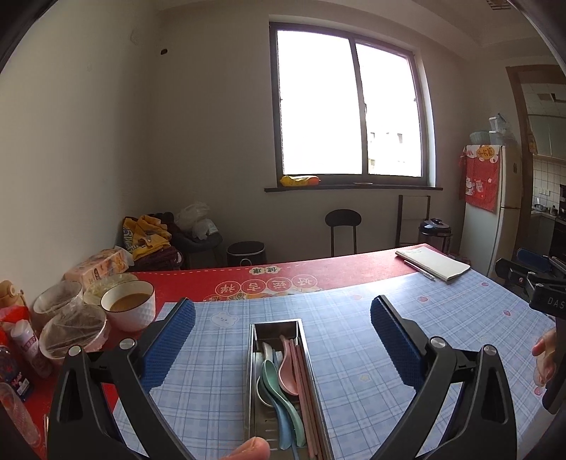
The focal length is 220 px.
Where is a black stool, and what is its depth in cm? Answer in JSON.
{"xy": [244, 253], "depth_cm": 122.5}
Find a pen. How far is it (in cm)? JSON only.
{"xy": [407, 262], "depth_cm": 64.6}
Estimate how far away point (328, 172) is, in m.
1.528
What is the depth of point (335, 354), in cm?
33.6
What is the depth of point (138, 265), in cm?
73.7
